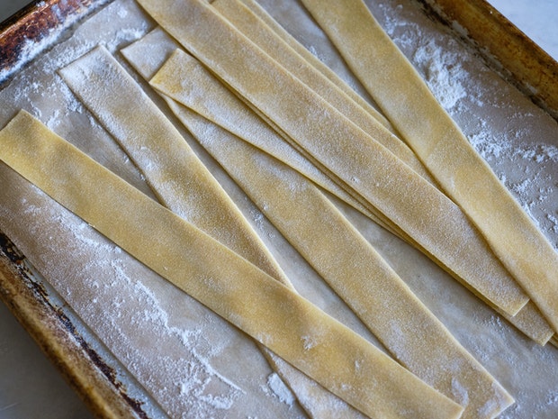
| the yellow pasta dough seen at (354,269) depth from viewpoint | 571 mm |
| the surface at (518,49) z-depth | 600 mm |
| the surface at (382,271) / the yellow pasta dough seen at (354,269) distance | 17 mm |
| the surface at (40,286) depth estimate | 576 mm |
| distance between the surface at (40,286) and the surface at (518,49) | 335 mm |
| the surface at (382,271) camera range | 569 mm |
